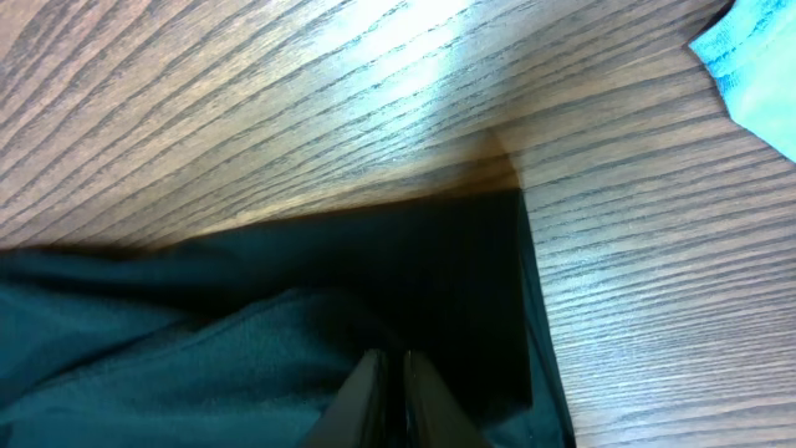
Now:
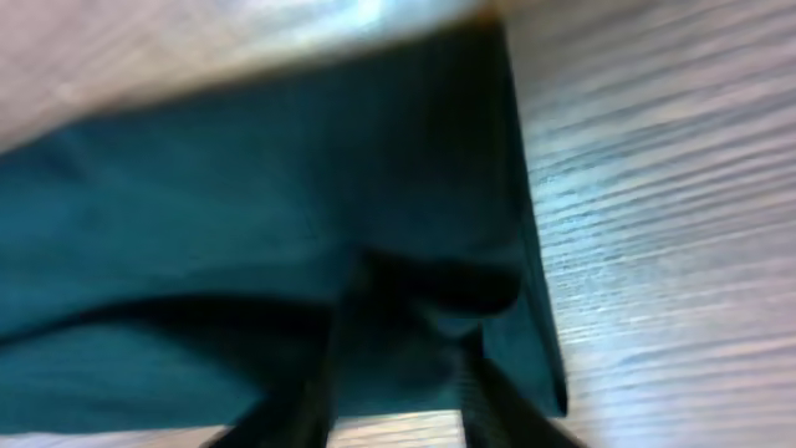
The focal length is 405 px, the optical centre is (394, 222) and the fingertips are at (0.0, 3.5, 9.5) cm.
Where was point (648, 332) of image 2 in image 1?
[633, 395]
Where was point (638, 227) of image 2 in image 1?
[615, 315]
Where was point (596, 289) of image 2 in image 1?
[591, 359]
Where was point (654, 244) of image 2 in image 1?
[628, 328]
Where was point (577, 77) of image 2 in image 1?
[567, 222]
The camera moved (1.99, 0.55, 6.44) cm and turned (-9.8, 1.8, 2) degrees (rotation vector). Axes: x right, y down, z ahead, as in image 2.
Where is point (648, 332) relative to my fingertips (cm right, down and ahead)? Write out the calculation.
Match in image 1: (633, 395)
Lens distortion: small
With the camera's turn undone = (633, 395) rotated by (9.8, -1.8, -2) degrees = (608, 308)
Shift in x = 608 − 648 = -40 px
Pixels from centre = 608 − 394 = 214 px
Depth = (focal length × move right − pixels from centre × move ahead) ÷ shift = (405 × 1.99 − 214 × 6.44) ÷ (-40) = (805.95 − 1378.16) ÷ (-40) = -572.21 ÷ (-40) = 14.3 cm
Right of the camera ≈ 9.1 cm
Down from the camera ≈ 4.0 cm
From the fingertips = (right, down, depth) − fingertips = (9.1, 4.0, 14.3) − (0.0, 3.5, 9.5) = (9.1, 0.5, 4.8) cm
Would the fingertips close on that exact spot? no
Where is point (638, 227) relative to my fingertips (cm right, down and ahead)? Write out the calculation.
Match in image 1: (615, 315)
Lens distortion: small
With the camera's turn undone = (615, 315) rotated by (9.8, -1.8, -2) degrees = (596, 236)
Shift in x = 596 − 638 = -42 px
Pixels from centre = 596 − 394 = 202 px
Depth = (focal length × move right − pixels from centre × move ahead) ÷ shift = (405 × 1.99 − 202 × 6.44) ÷ (-42) = (805.95 − 1300.88) ÷ (-42) = -494.93 ÷ (-42) = 11.8 cm
Right of the camera = (x − centre x) × depth ÷ focal length = (638 − 394) × 11.8 ÷ 405 = 7.1 cm
Down from the camera = (y − centre y) × depth ÷ focal length = (227 − 222) × 11.8 ÷ 405 = 0.1 cm
From the fingertips = (right, down, depth) − fingertips = (7.1, 0.1, 11.8) − (0.0, 3.5, 9.5) = (7.1, -3.4, 2.3) cm
Would the fingertips close on that exact spot? no
